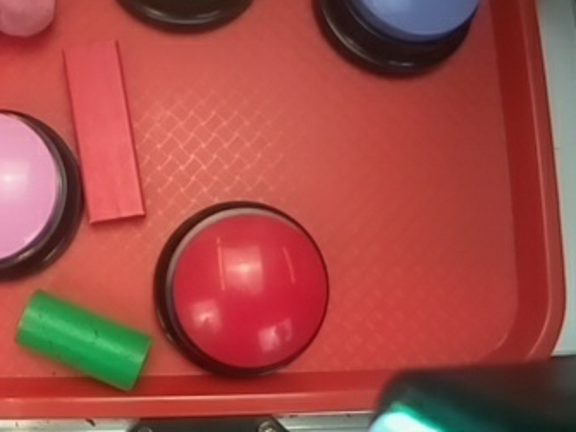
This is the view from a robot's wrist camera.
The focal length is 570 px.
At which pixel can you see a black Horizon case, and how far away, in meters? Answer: I can't see the black Horizon case here.
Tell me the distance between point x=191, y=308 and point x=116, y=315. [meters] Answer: about 0.047 metres
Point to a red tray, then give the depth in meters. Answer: x=413, y=148, 0.327 metres
